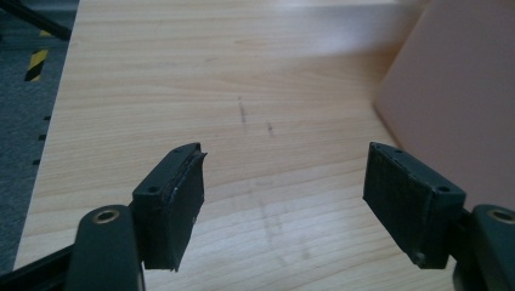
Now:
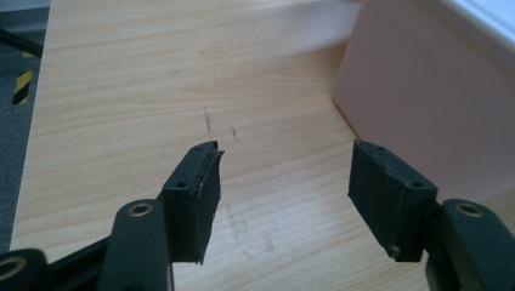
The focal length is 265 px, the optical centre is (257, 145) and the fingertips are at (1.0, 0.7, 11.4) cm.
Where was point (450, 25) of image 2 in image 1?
out of view
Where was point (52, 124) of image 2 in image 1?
[79, 98]
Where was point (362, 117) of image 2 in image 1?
[408, 126]
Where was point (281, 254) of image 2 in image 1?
[318, 263]
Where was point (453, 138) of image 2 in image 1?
out of view
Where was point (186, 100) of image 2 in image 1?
[220, 89]
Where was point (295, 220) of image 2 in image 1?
[334, 228]
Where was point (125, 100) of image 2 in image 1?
[157, 82]
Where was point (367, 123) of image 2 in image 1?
[413, 133]
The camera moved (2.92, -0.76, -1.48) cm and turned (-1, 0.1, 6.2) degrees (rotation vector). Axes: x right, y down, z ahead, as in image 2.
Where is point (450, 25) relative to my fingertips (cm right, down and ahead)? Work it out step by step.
In image 1: out of view, so can't triangulate
Depth by eye ≈ 13.5 cm
Right of the camera ≈ 10.0 cm
Down from the camera ≈ -6.2 cm
From the fingertips = (right, down, depth) - fingertips = (10.0, -6.2, 13.5) - (1.0, 0.7, 11.4) = (9.0, -6.9, 2.1) cm
Would closing now pinch that exact spot? no
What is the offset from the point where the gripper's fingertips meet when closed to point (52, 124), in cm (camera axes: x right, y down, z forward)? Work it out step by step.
In image 1: (79, 98)
Lens distortion: small
Without the rotation = (79, 98) rotated by (1, -0.1, -6.2) degrees = (74, 113)
Parallax in x = 74 - 52 = 22 px
Pixels from centre = 74 - 257 = -183 px
Depth = (focal length · move right - pixels from centre · move ahead) / parallax = (265 · 2.92 - (-183) · (-1.48)) / 22 = (773.8 - 270.84) / 22 = 502.96 / 22 = 22.9 cm
Right of the camera ≈ -18.0 cm
Down from the camera ≈ -1.9 cm
From the fingertips = (right, down, depth) - fingertips = (-18.0, -1.9, 22.9) - (1.0, 0.7, 11.4) = (-19.0, -2.6, 11.5) cm
Would closing now pinch that exact spot? no
